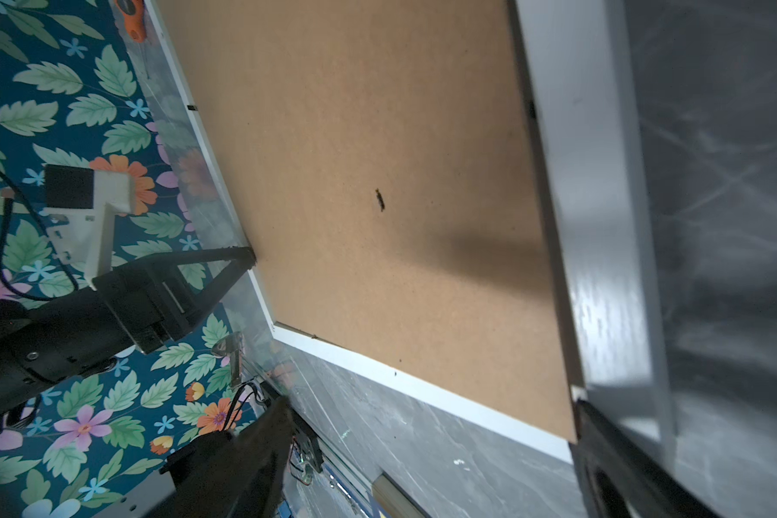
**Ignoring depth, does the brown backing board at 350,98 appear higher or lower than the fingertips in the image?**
higher

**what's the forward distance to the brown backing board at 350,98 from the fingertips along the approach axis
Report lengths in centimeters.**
8.0 cm

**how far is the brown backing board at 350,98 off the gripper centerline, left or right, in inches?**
left by 1.3 in

